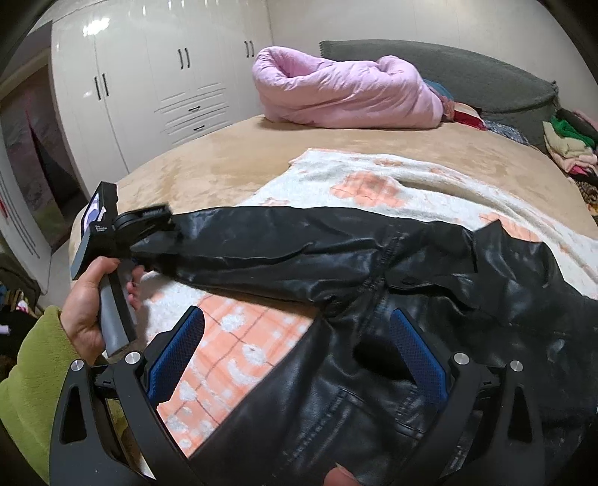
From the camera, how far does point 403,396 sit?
0.490ft

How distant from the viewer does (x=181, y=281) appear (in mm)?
286

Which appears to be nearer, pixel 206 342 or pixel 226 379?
pixel 226 379

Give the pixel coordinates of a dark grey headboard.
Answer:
[486, 82]

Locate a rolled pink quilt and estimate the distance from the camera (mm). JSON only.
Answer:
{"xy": [347, 89], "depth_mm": 709}

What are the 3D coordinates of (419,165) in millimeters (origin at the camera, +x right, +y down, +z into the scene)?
(284, -187, 456)

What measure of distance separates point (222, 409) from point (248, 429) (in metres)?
0.04

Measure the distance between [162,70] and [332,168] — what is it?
77.61 inches

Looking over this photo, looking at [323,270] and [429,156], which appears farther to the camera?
[429,156]

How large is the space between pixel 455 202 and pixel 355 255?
0.915 ft

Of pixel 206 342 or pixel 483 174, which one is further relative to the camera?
pixel 483 174

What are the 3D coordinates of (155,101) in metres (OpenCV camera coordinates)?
(-1.187, -1.214, 1.370)

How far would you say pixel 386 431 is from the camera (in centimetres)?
12.3

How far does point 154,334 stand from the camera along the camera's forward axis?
0.706 feet

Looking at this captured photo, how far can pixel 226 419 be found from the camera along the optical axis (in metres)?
0.14

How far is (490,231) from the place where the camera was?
0.26 meters

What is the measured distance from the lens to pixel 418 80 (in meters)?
0.69

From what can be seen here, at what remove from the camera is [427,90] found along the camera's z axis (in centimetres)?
73.3

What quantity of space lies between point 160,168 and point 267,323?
2.695 ft
